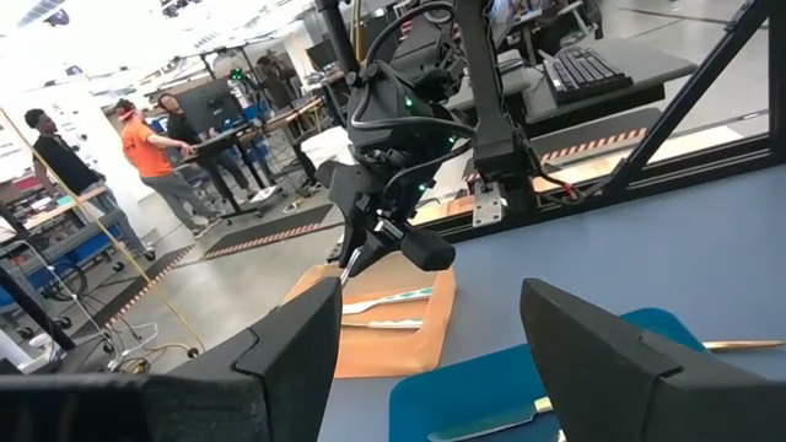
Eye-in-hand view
Operator: The orange tray at pixel (382, 350) doesn't move. Which direction in the frame, up or down, does the utensil at pixel (348, 269) have to travel to reach it?
Robot: Down
Operator: To keep away from the utensil at pixel (348, 269), should the gripper head left or head right?
Robot: Right
Operator: Which way — right or left — should the gripper move to line up with the orange tray at pixel (382, 350)?
Robot: Left
